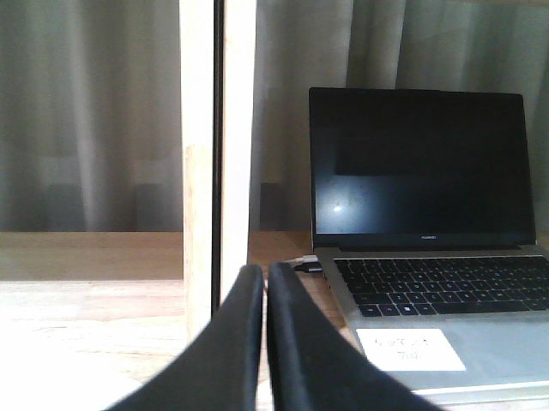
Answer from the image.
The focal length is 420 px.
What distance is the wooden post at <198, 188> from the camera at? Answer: 26.0 centimetres
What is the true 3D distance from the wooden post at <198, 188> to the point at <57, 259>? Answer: 32.2 centimetres
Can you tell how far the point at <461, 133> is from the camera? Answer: 57.2 centimetres
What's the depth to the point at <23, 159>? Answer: 62.5 centimetres
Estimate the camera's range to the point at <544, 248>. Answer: 56.2 centimetres
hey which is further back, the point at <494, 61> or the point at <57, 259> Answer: the point at <494, 61>
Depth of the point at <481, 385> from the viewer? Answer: 33.3 centimetres
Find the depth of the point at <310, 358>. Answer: 7.6 centimetres
